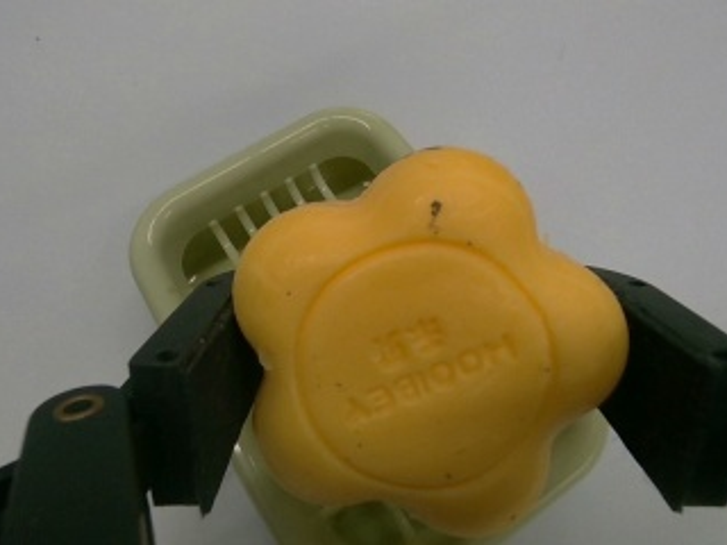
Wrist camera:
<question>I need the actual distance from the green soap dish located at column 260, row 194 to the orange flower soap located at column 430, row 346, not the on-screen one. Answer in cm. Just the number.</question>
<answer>9.8</answer>
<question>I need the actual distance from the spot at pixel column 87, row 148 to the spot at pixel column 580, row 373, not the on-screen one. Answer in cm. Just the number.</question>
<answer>18.4</answer>
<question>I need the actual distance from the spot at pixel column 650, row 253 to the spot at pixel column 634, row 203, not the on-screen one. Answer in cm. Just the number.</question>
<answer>1.9</answer>
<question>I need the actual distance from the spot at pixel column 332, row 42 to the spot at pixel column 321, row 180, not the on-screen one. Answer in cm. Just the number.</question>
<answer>7.9</answer>
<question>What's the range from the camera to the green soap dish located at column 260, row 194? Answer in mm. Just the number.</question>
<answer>149</answer>
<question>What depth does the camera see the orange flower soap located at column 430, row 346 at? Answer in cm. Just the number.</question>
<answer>6.6</answer>
